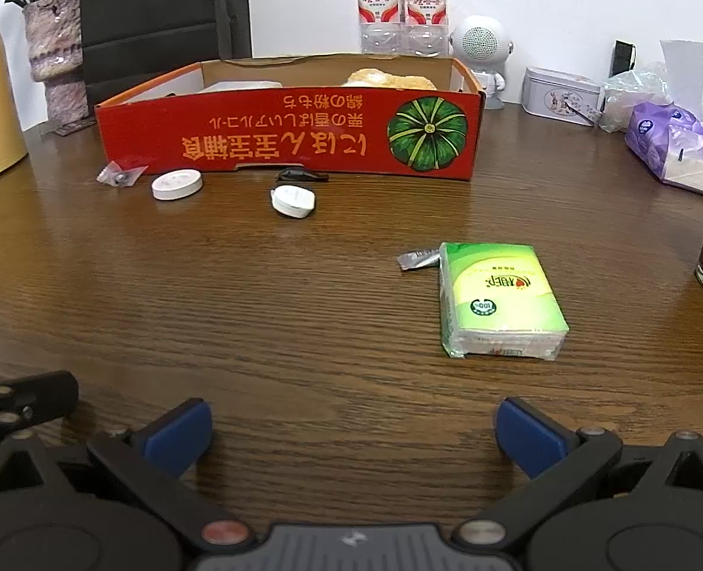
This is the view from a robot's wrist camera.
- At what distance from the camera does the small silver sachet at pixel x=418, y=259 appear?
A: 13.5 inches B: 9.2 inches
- B
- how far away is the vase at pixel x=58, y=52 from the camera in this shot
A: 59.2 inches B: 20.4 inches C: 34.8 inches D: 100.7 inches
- B
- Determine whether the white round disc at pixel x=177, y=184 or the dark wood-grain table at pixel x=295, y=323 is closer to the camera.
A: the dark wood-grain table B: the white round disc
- A
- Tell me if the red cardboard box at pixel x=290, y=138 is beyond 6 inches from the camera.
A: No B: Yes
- B
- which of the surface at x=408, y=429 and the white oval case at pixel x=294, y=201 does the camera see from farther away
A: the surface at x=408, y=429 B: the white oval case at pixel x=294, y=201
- B
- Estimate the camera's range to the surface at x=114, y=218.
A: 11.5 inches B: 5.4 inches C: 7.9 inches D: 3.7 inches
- A
